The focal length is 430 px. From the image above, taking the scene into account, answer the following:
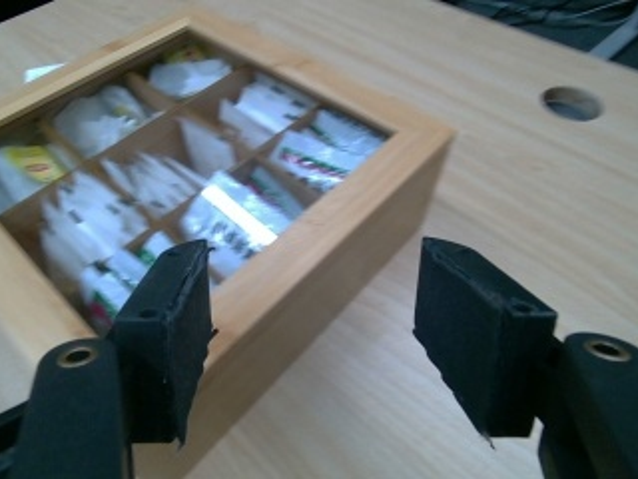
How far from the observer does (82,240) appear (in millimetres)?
216

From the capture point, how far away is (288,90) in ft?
0.96

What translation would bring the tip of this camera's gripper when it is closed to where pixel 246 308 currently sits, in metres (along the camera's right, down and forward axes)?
(-0.028, 0.022, 0.062)

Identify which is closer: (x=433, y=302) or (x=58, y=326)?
(x=433, y=302)

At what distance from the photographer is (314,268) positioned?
190 millimetres

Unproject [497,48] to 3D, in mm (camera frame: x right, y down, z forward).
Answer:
(179, -193, 454)

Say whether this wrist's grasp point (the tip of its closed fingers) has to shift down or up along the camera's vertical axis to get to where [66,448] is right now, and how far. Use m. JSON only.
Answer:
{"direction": "down", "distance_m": 0.018}

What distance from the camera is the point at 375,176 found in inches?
8.77

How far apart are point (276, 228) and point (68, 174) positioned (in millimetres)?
125

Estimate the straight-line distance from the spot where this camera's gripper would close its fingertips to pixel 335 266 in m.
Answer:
0.10

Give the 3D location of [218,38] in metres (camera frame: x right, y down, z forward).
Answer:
(-0.075, -0.148, 0.314)

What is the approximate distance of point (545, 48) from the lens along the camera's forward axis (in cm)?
45.6

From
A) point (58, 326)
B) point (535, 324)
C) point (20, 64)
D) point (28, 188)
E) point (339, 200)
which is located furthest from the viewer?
point (20, 64)

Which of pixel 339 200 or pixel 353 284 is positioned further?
pixel 353 284

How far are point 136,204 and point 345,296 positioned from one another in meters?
0.13

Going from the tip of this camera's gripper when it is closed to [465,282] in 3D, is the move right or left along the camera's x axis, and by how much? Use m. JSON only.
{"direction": "right", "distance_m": 0.029}

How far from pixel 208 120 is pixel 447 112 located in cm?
21.9

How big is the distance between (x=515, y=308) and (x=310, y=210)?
14.1 cm

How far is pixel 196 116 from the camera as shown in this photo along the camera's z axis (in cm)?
26.3

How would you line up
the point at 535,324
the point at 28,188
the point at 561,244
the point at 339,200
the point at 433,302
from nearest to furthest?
the point at 535,324, the point at 433,302, the point at 339,200, the point at 28,188, the point at 561,244

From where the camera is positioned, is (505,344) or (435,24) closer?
(505,344)

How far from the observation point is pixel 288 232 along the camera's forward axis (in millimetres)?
199

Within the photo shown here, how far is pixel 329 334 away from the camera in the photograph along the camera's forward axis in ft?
0.87

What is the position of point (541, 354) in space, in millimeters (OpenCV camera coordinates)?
(36, 19, 73)

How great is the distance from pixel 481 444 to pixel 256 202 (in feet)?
0.56

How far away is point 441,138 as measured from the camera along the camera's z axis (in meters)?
0.24
